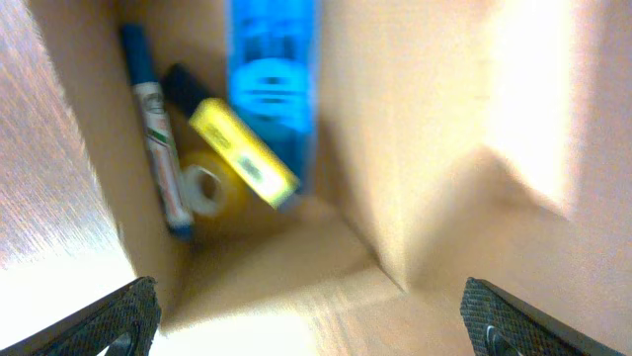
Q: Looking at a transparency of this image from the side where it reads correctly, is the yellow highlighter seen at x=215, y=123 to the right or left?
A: left
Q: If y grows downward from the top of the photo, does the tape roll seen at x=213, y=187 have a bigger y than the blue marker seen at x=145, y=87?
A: yes
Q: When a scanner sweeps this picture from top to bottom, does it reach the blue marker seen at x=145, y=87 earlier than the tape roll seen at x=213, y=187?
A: yes
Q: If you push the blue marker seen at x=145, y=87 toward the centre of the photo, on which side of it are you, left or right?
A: left
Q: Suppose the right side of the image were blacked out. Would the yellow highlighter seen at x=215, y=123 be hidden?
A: no
